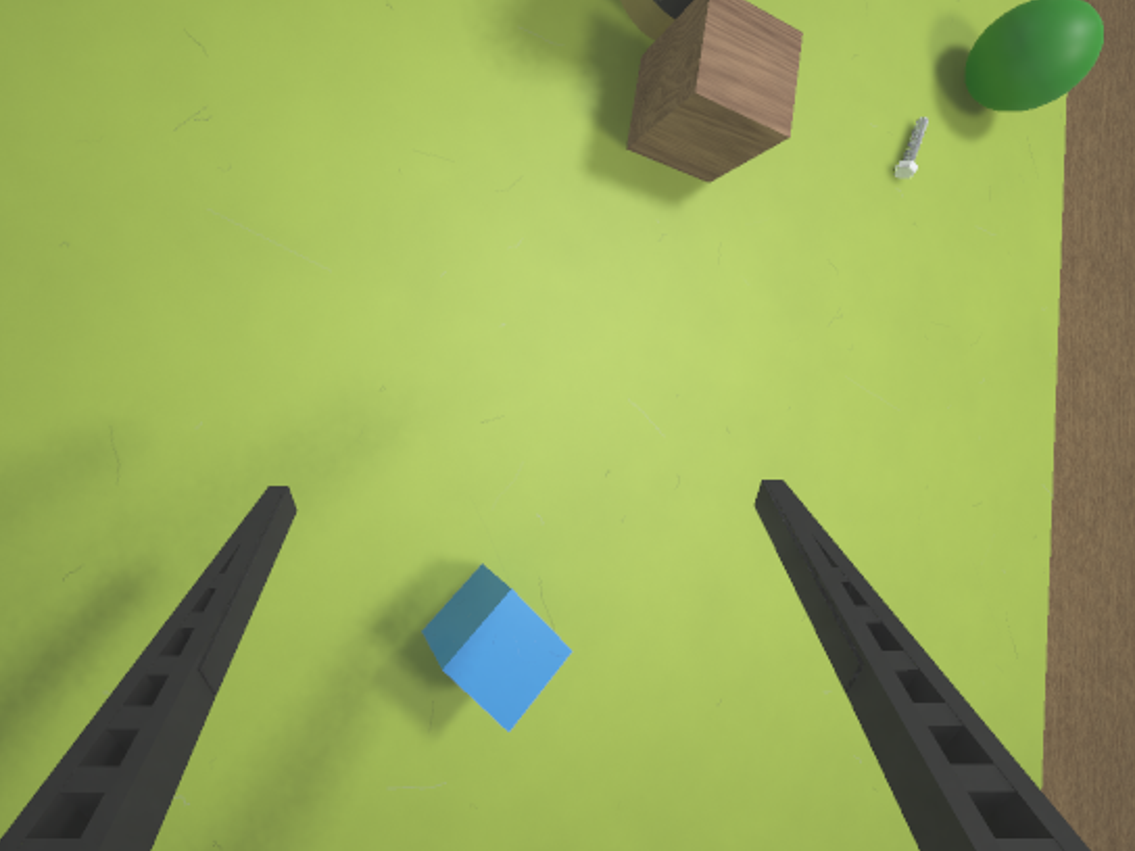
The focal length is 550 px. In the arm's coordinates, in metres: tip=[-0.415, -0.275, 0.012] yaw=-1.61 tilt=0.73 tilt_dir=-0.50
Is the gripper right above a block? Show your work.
Block: at (716, 86)
Where the gripper would land if lowered straight down: (434, 461)
Offset right in the image ≈ 0.099 m
Offset up in the image ≈ 0.139 m
Image right, in the arm's axes = (cos(yaw), sin(yaw)) = (cos(-1.61), sin(-1.61)) = (-0.039, -0.999)
Image up, in the arm's axes = (-sin(yaw), cos(yaw)) = (0.999, -0.039)
Move = offset right * image right + offset up * image up = 0.099 * (-0.039, -0.999) + 0.139 * (0.999, -0.039) = (0.135, -0.104) m
Target = tip + move = (-0.415, -0.275) + (0.135, -0.104) = (-0.280, -0.379) m
Distance to move = sqrt(0.135^2 + (-0.104)^2) = 0.170 m
Lined up (within 0.02 m)? 0.170 >= 0.02, so no
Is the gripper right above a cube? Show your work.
Cube: at (495, 647)
Where the gripper would land if lowered straight down: (434, 461)
Offset right in the image ≈ 0.012 m
Offset up in the image ≈ -0.058 m
Image right, in the arm's axes = (cos(yaw), sin(yaw)) = (cos(-1.61), sin(-1.61)) = (-0.039, -0.999)
Image up, in the arm's axes = (-sin(yaw), cos(yaw)) = (0.999, -0.039)
Move = offset right * image right + offset up * image up = 0.012 * (-0.039, -0.999) + (-0.058) * (0.999, -0.039) = (-0.058, -0.010) m
Target = tip + move = (-0.415, -0.275) + (-0.058, -0.010) = (-0.473, -0.285) m
Distance to move = sqrt((-0.058)^2 + (-0.010)^2) = 0.059 m
Lined up (within 0.02 m)? 0.059 >= 0.02, so no
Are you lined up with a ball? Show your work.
Ball: at (1033, 53)
Where the gripper would land if lowered straight down: (434, 461)
Offset right in the image ≈ 0.315 m
Offset up in the image ≈ 0.202 m
Image right, in the arm's axes = (cos(yaw), sin(yaw)) = (cos(-1.61), sin(-1.61)) = (-0.039, -0.999)
Image up, in the arm's axes = (-sin(yaw), cos(yaw)) = (0.999, -0.039)
Move = offset right * image right + offset up * image up = 0.315 * (-0.039, -0.999) + 0.202 * (0.999, -0.039) = (0.190, -0.323) m
Target = tip + move = (-0.415, -0.275) + (0.190, -0.323) = (-0.225, -0.598) m
Distance to move = sqrt(0.190^2 + (-0.323)^2) = 0.375 m
Lined up (within 0.02 m)? 0.375 >= 0.02, so no
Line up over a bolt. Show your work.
Bolt: at (910, 153)
Where the gripper would land if lowered straight down: (434, 461)
Offset right in the image ≈ 0.267 m
Offset up in the image ≈ 0.156 m
Image right, in the arm's axes = (cos(yaw), sin(yaw)) = (cos(-1.61), sin(-1.61)) = (-0.039, -0.999)
Image up, in the arm's axes = (-sin(yaw), cos(yaw)) = (0.999, -0.039)
Move = offset right * image right + offset up * image up = 0.267 * (-0.039, -0.999) + 0.156 * (0.999, -0.039) = (0.145, -0.273) m
Target = tip + move = (-0.415, -0.275) + (0.145, -0.273) = (-0.270, -0.548) m
Distance to move = sqrt(0.145^2 + (-0.273)^2) = 0.309 m
Lined up to begin with (within 0.02 m)? 0.309 >= 0.02, so no
